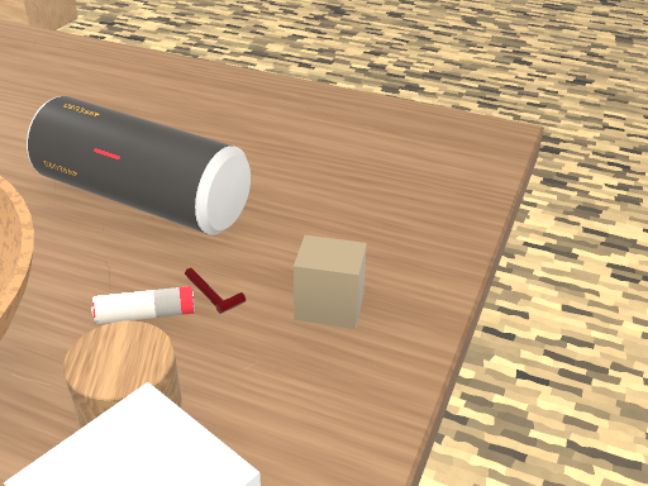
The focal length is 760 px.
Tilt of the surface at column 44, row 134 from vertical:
37°
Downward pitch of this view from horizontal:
38°
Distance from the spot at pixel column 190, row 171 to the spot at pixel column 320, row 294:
0.104 m
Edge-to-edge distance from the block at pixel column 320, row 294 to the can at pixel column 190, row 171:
0.063 m
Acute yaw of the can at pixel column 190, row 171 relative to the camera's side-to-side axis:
28°
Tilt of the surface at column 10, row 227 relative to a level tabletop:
67°
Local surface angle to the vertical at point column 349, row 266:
89°
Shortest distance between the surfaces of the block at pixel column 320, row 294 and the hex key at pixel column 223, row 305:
0.027 m
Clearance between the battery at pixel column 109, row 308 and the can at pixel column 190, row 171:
0.044 m
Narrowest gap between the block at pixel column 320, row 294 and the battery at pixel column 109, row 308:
0.051 m
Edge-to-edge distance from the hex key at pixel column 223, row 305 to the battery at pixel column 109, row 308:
0.006 m
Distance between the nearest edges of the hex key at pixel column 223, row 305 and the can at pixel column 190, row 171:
0.025 m
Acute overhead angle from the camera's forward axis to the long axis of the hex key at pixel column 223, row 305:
39°
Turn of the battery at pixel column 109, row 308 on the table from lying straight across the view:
10°
